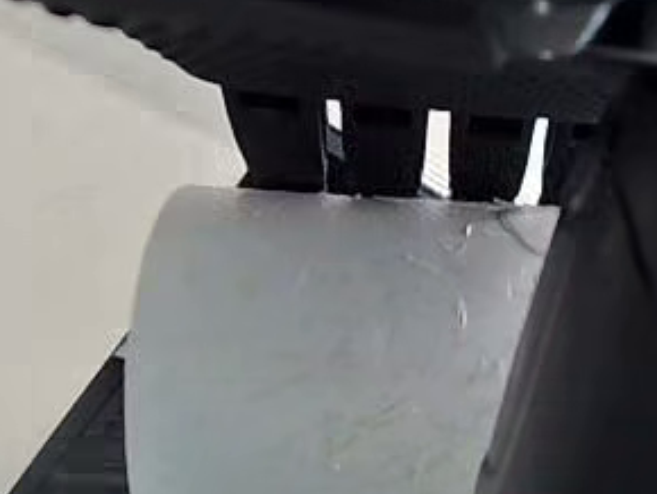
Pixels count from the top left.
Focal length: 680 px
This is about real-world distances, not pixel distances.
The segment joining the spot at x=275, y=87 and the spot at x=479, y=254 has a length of 4 centimeters.
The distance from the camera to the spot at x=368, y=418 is 10 centimeters.
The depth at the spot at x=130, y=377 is 10 centimeters.
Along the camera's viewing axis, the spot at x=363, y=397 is 10 centimeters out.
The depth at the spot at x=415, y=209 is 11 centimeters.
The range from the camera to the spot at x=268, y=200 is 11 centimeters.
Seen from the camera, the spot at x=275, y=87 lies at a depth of 9 centimeters.
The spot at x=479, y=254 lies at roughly 11 centimeters from the camera.
